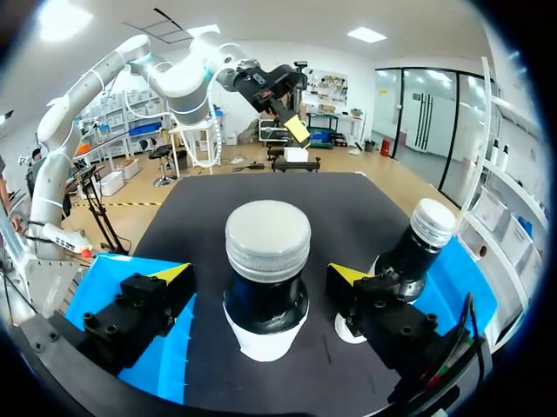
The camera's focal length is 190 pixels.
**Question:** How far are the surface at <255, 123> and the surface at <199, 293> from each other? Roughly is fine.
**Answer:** 4.0 m

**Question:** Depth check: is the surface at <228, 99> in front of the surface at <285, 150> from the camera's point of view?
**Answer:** no

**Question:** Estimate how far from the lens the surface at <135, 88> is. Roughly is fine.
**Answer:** 2.7 m

